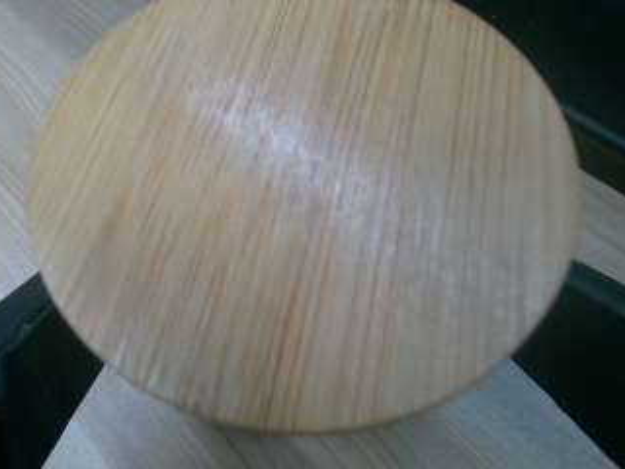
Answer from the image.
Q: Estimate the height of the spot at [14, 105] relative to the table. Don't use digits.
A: zero centimetres
